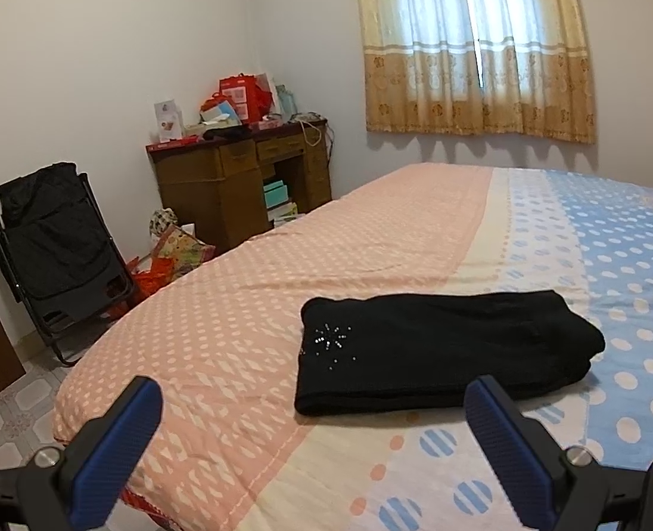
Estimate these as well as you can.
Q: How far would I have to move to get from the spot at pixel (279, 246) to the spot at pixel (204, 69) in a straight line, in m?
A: about 2.092 meters
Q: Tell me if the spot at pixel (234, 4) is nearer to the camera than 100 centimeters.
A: no
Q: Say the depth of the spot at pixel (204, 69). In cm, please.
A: about 212.2 centimeters
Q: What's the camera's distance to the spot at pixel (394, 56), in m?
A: about 2.079 meters
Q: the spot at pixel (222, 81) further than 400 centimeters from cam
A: no
